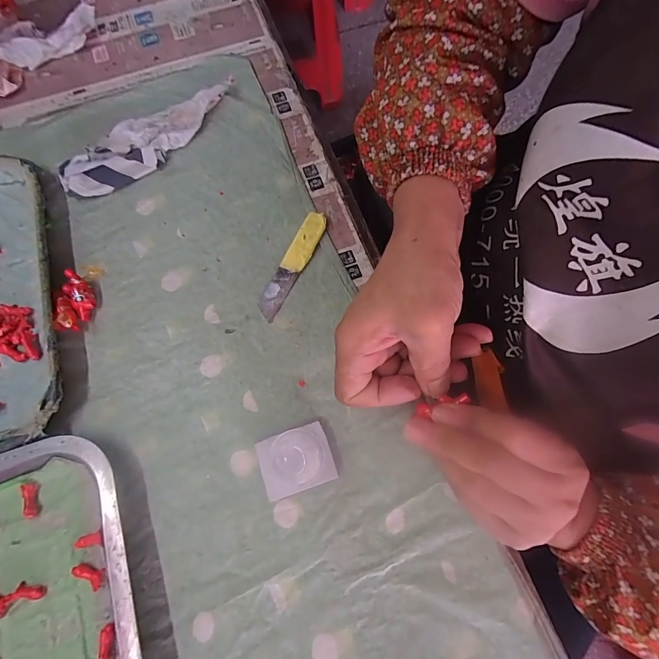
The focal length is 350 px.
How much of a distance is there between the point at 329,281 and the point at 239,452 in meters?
0.152

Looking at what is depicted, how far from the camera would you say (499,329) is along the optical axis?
29.6 centimetres

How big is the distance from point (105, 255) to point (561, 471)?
0.375 m

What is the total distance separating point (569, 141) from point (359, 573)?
0.980ft

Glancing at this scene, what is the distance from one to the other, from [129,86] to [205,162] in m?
0.132

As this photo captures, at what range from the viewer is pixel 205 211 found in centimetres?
32.0

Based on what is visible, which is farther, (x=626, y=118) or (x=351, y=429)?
(x=351, y=429)

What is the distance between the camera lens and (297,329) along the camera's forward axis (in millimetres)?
288

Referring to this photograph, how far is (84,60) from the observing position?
378 mm

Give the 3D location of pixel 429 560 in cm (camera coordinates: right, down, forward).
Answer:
(6.7, 15.5, 23.7)

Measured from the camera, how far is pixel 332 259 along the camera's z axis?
30.4 centimetres

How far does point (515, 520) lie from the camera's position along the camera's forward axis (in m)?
0.209

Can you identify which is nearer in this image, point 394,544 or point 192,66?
point 394,544

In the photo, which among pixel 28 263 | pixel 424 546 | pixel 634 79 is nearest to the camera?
pixel 634 79

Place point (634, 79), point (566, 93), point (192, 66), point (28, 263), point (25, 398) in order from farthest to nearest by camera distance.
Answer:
point (192, 66), point (28, 263), point (25, 398), point (566, 93), point (634, 79)

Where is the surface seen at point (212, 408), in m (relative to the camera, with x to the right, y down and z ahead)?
(-0.089, 0.060, 0.269)

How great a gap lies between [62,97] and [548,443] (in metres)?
0.523

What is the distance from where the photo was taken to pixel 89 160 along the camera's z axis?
1.029 feet

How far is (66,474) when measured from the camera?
0.830 feet

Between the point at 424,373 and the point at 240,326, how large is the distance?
15.2 cm

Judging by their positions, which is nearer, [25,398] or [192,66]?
[25,398]

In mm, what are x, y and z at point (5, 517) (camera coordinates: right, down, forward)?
(-227, 132, 246)

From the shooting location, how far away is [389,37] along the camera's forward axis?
271mm
